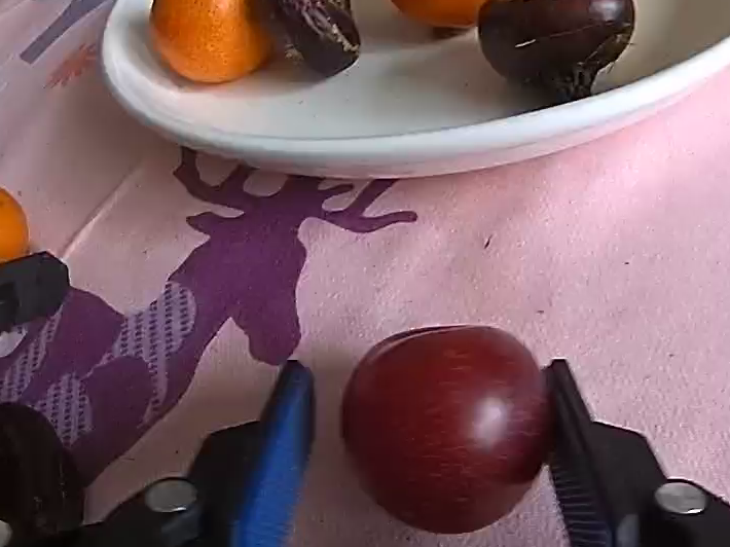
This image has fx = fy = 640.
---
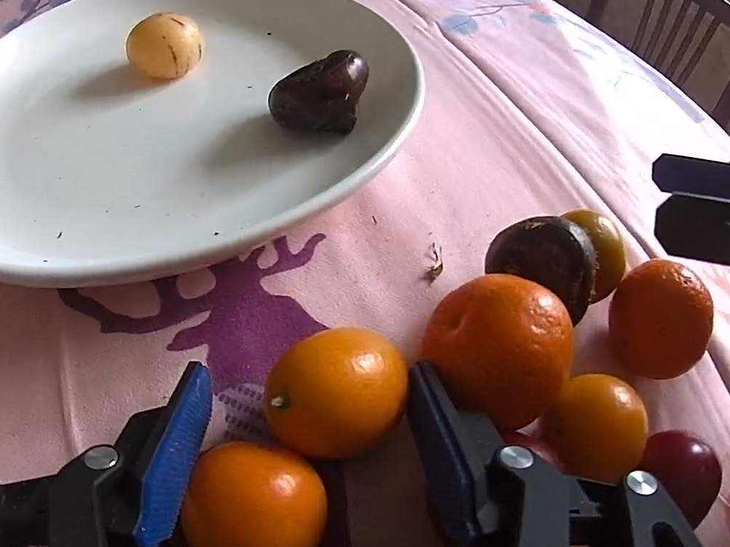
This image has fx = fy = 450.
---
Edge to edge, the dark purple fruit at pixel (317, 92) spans 4 centimetres.
